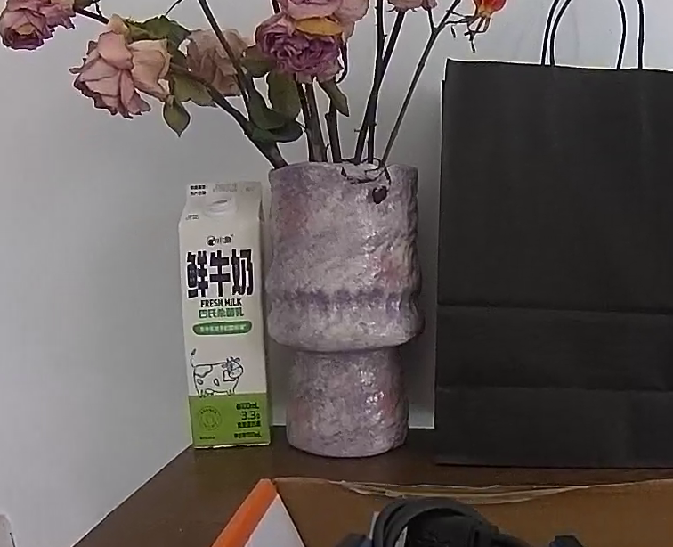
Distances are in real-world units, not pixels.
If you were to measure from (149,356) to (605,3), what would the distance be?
583mm

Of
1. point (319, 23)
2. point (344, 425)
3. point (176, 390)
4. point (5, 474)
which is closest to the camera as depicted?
point (319, 23)

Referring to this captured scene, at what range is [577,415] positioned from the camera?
49.4 centimetres

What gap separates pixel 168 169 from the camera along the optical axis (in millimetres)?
681

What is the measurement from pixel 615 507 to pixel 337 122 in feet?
1.147

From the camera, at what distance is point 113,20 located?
0.458 metres

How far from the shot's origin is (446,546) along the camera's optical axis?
145 millimetres

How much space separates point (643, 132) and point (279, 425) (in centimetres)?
41.3

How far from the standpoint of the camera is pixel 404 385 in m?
0.582

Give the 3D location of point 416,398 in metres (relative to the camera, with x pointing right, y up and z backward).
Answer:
(0.073, -0.115, -0.602)

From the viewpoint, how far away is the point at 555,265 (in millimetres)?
499

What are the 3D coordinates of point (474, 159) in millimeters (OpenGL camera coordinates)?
(106, 91, -513)

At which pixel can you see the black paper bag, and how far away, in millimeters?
[593,262], 492 millimeters

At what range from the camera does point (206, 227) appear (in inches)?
22.53

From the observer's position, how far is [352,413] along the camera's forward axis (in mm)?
546

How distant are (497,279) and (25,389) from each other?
22.70 inches

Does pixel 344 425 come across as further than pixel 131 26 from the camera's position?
Yes

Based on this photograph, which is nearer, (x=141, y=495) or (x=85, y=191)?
(x=141, y=495)
